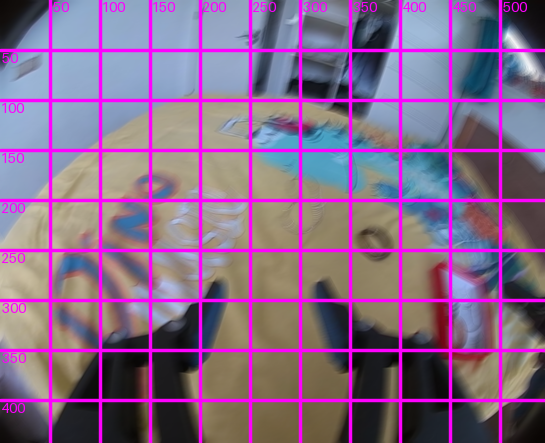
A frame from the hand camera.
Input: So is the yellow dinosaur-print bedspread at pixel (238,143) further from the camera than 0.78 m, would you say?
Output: no
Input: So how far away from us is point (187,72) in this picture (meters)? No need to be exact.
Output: 1.65 m
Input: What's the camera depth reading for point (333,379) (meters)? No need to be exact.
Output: 0.20 m
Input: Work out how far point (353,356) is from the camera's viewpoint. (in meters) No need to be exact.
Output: 0.06 m
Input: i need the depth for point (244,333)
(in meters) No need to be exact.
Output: 0.23 m
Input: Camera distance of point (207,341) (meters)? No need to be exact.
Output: 0.08 m
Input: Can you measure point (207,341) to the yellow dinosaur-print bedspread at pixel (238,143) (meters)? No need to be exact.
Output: 0.56 m
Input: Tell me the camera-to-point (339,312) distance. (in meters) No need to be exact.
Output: 0.08 m
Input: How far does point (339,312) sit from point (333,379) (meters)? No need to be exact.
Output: 0.20 m
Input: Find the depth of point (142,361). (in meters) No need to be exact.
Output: 0.06 m
